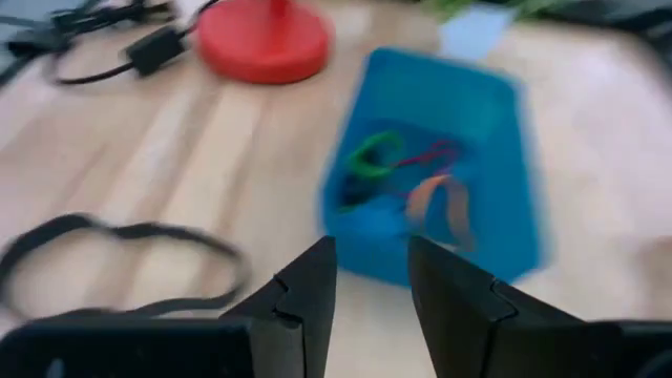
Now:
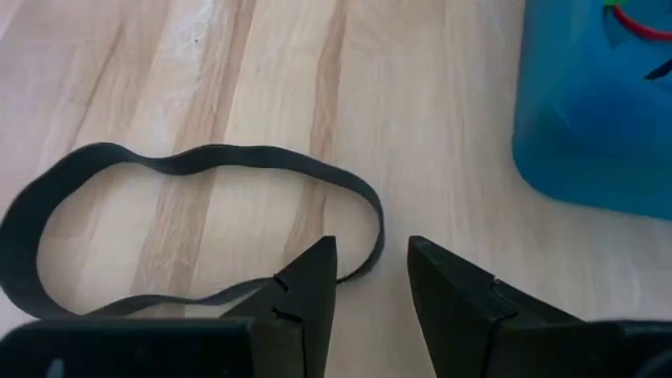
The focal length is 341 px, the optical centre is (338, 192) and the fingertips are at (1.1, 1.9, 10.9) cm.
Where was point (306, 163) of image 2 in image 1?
[210, 238]
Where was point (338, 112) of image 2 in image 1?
[236, 212]
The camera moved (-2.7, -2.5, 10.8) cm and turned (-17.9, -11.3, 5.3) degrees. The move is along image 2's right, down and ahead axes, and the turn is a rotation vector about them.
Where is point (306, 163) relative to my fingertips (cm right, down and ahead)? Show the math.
Match in image 1: (210, 238)
Lens distortion: small
With the camera's turn undone = (210, 238) rotated by (17.9, 11.3, -5.3) degrees = (282, 139)
Disparity in x = 282 - 306 = -24 px
Pixels from centre = 282 - 338 = -56 px
Depth = (focal length · move right - pixels from centre · move ahead) / disparity = (341 · (-2.7) - (-56) · 10.8) / (-24) = (-920.7 - (-604.8)) / (-24) = -315.9 / (-24) = 13.2 cm
Right of the camera = (x - centre x) · depth / focal length = (306 - 338) · 13.2 / 341 = -1.2 cm
Down from the camera = (y - centre y) · depth / focal length = (163 - 192) · 13.2 / 341 = -1.1 cm
From the fingertips = (right, down, depth) - fingertips = (-1.2, -1.1, 13.2) - (1.1, 1.9, 10.9) = (-2.3, -3.0, 2.3) cm
Would closing now pinch that exact spot? no
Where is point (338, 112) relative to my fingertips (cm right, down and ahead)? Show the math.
Match in image 1: (236, 212)
Lens distortion: small
With the camera's turn undone = (236, 212) rotated by (17.9, 11.3, -5.3) degrees = (302, 111)
Disparity in x = 302 - 338 = -36 px
Pixels from centre = 302 - 338 = -36 px
Depth = (focal length · move right - pixels from centre · move ahead) / disparity = (341 · (-2.7) - (-36) · 10.8) / (-36) = (-920.7 - (-388.8)) / (-36) = -531.9 / (-36) = 14.8 cm
Right of the camera = (x - centre x) · depth / focal length = (338 - 338) · 14.8 / 341 = 0.0 cm
Down from the camera = (y - centre y) · depth / focal length = (112 - 192) · 14.8 / 341 = -3.5 cm
From the fingertips = (right, down, depth) - fingertips = (0.0, -3.5, 14.8) - (1.1, 1.9, 10.9) = (-1.1, -5.4, 3.9) cm
Would closing now pinch that exact spot? no
